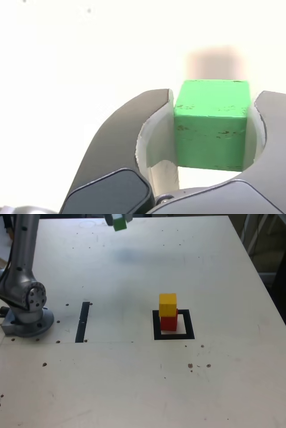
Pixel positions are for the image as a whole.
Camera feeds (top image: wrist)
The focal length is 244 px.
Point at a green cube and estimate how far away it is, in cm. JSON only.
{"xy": [211, 139], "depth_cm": 11.3}
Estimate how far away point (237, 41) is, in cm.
22.1
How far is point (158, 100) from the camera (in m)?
0.102
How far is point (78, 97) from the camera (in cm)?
26.8
